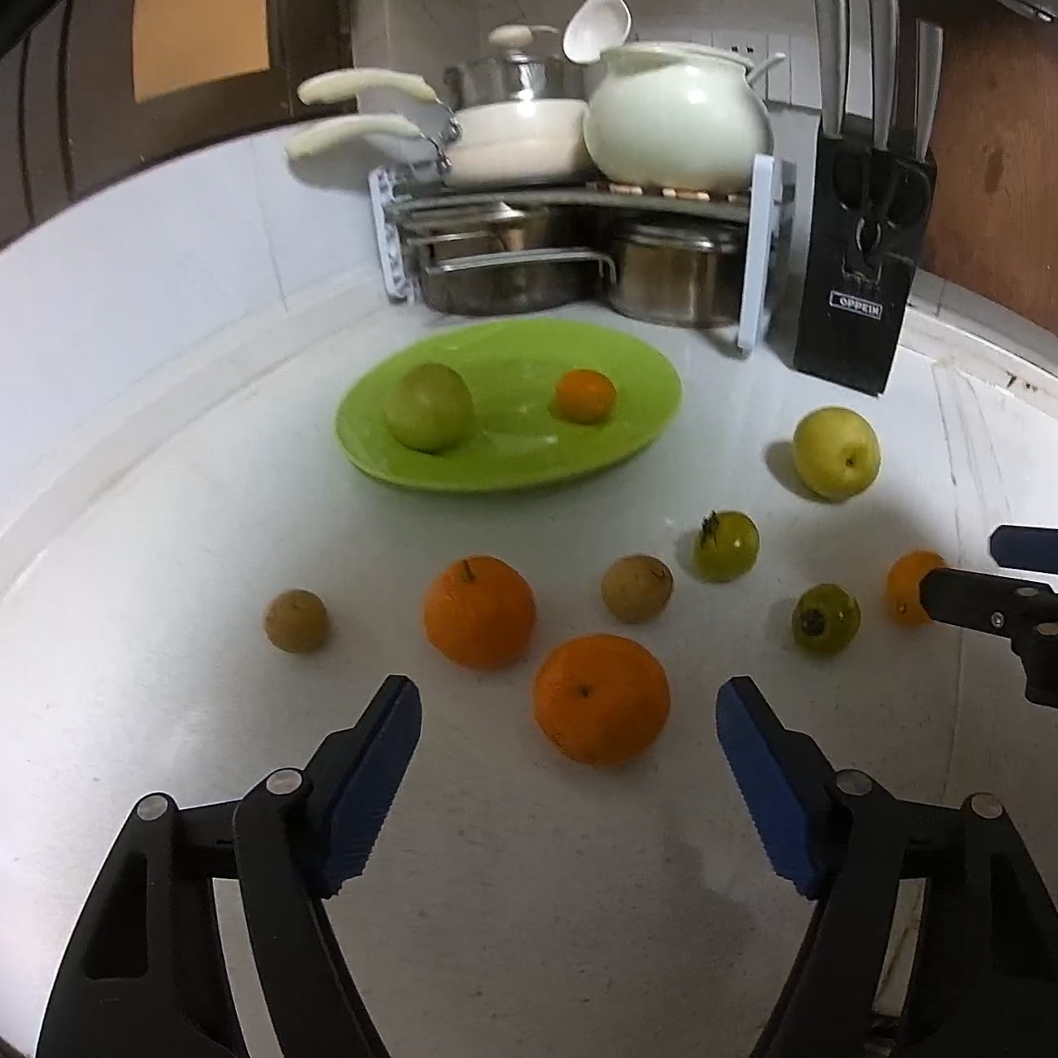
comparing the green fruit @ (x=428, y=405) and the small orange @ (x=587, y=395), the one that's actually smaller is the small orange.
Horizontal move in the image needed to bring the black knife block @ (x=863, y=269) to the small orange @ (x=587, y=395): left.
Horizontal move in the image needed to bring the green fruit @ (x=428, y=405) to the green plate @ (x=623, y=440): right.
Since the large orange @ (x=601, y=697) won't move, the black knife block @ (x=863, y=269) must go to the left in the image to meet it.
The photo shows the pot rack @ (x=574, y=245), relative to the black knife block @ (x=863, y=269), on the left.
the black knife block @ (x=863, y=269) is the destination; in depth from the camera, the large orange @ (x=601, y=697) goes farther
